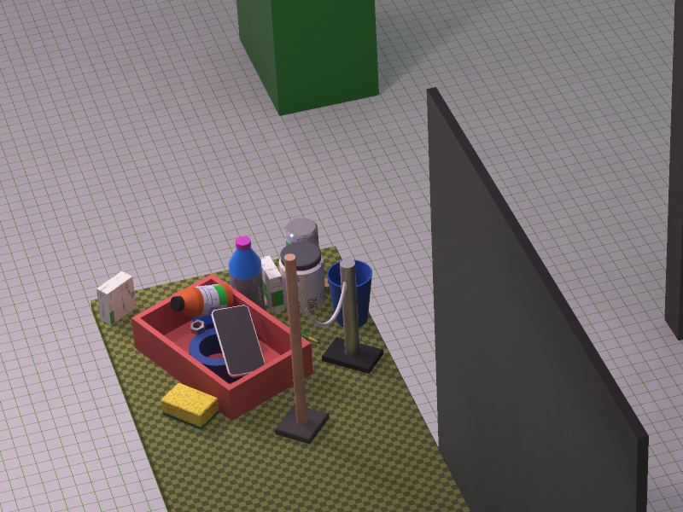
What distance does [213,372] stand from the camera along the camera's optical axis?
16.768 ft

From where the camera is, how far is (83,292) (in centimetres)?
657.4

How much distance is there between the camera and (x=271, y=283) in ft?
17.450

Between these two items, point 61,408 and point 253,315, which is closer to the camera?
point 253,315

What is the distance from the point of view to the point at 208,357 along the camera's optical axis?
5261 mm

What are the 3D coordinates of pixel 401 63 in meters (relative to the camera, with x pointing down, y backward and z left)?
(-0.516, -7.302, -0.161)

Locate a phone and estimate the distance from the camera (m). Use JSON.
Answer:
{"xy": [237, 340], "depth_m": 5.188}

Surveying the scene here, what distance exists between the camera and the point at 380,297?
6.504 meters

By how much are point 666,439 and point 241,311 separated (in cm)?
126.7

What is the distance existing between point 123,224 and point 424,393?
1009 millimetres

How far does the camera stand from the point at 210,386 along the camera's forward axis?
16.794 ft

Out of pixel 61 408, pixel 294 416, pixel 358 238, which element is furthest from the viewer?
pixel 358 238

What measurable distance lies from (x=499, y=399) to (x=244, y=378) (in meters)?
0.559

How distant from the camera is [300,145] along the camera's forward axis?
7020 millimetres

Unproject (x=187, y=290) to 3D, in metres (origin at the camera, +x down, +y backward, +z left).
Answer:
(0.067, -5.255, 0.297)

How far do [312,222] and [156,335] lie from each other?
0.412 m

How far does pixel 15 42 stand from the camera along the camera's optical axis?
7.476 meters

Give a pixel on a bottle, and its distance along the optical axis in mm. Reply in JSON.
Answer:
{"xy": [202, 299], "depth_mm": 5247}

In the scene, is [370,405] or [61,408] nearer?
[370,405]
